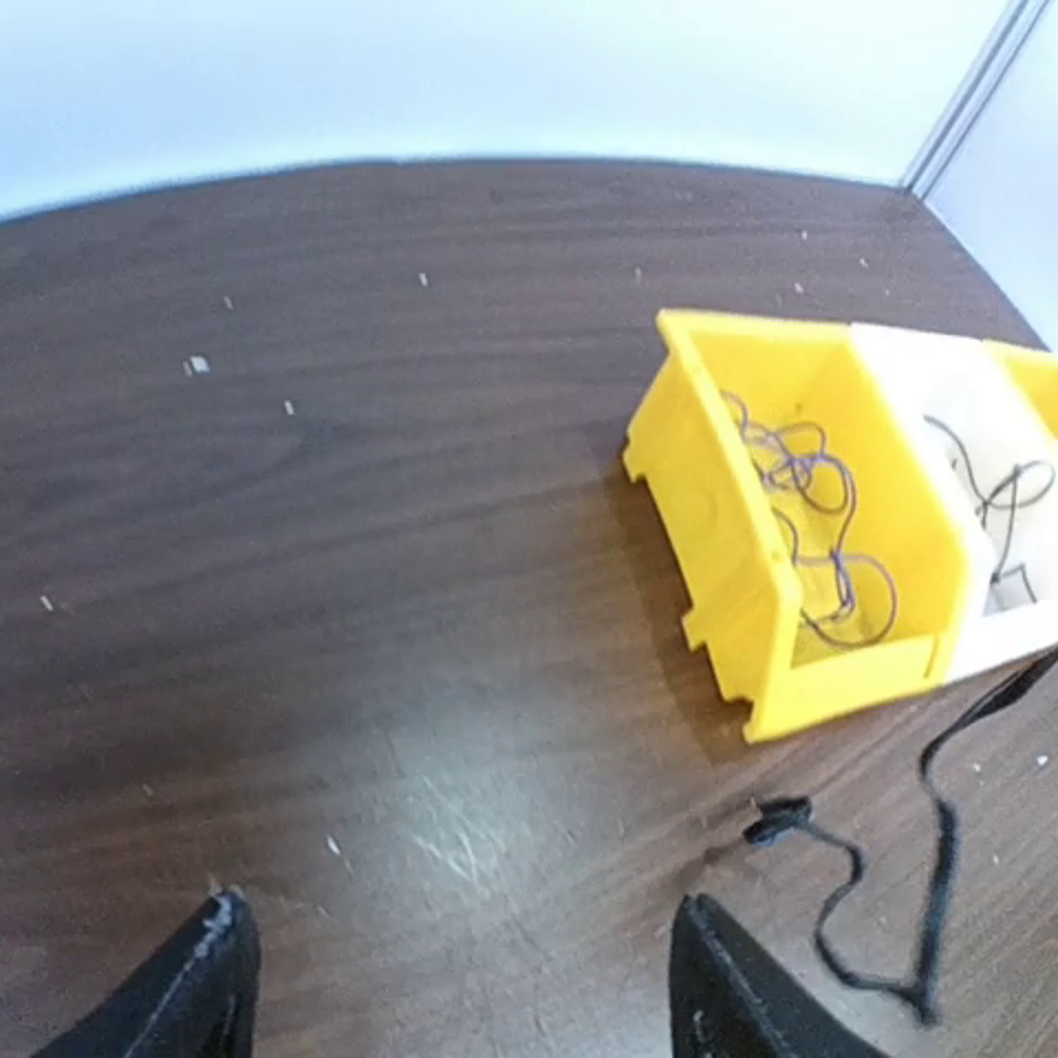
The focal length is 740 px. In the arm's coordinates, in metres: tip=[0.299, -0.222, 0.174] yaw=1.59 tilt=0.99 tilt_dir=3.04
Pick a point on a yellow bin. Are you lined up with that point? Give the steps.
Yellow bin: at (792, 373)
Spot straight below the gripper: (377, 950)
Offset right in the image ≈ 0.190 m
Offset up in the image ≈ 0.257 m
Image right, in the arm's axes = (cos(yaw), sin(yaw)) = (cos(1.59), sin(1.59)) = (-0.019, 1.000)
Image up, in the arm's axes = (-sin(yaw), cos(yaw)) = (-1.000, -0.019)
Move = offset right · image right + offset up · image up = 0.190 · (-0.019, 1.000) + 0.257 · (-1.000, -0.019) = (-0.261, 0.185) m
Target = tip + move = (0.299, -0.222) + (-0.261, 0.185) = (0.038, -0.037) m
Distance to move = √((-0.261)² + 0.185²) = 0.320 m
Lined up (within 0.02 m)? 0.320 ≥ 0.02, so no
